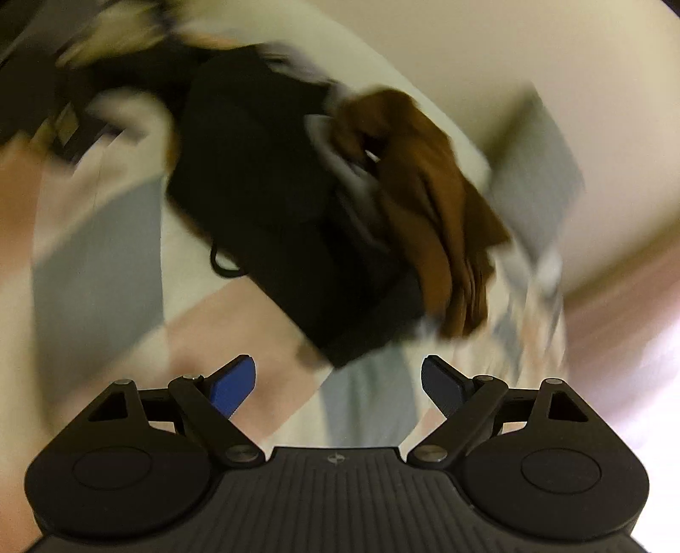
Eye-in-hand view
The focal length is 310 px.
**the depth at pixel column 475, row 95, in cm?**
73.7

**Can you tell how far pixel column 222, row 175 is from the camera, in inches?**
10.0

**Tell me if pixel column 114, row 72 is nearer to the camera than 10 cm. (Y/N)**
N

